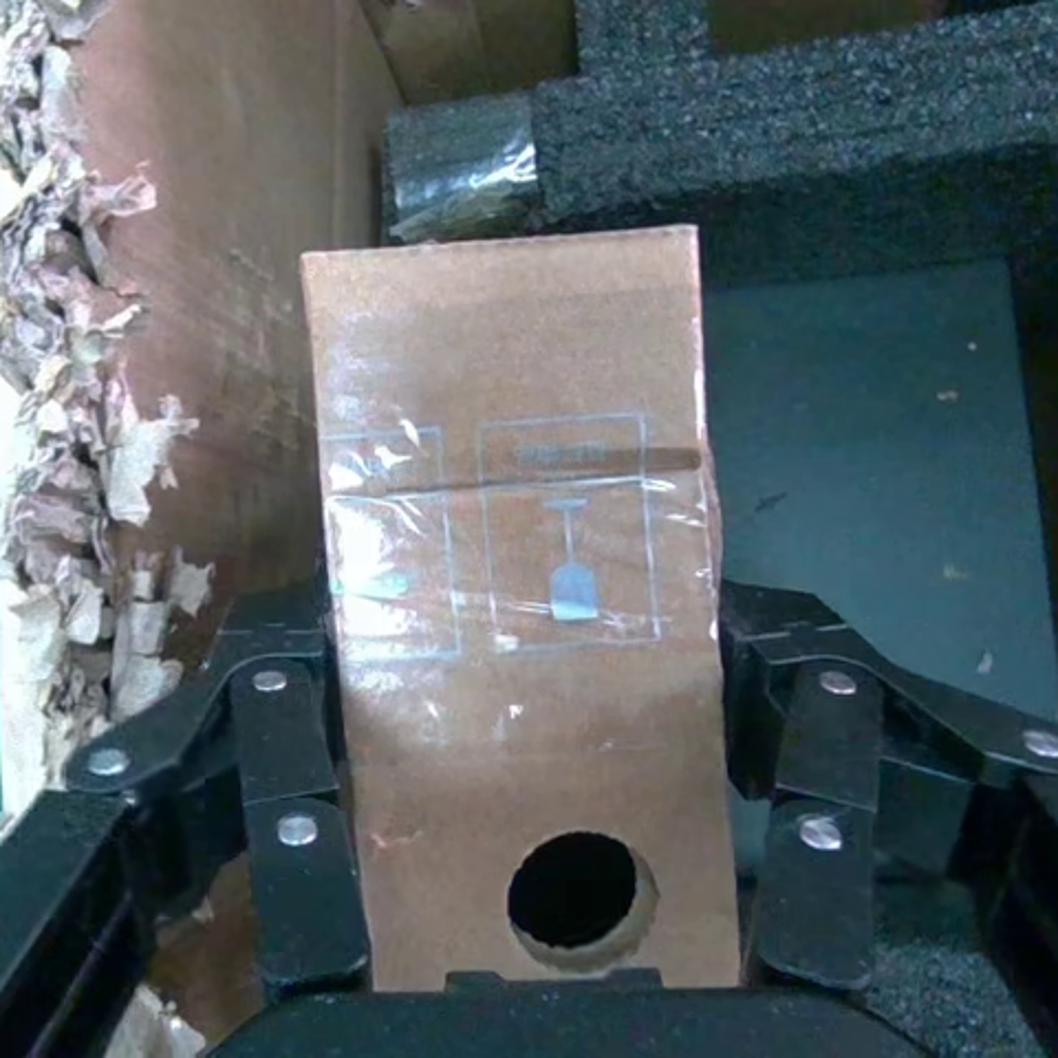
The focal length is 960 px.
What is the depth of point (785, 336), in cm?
36.5
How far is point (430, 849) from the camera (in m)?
0.138
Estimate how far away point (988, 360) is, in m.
0.352
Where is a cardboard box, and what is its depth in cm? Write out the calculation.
Location: (521, 519)
Edges: (337, 631), (715, 605)
Apparent span = sqrt((715 - 337)**2 + (631 - 605)**2) = 379 px
Physical span ~ 5.4 cm
Distance = focal length * physical span / apparent span = 960 * 5.4 / 379 = 13.7 cm
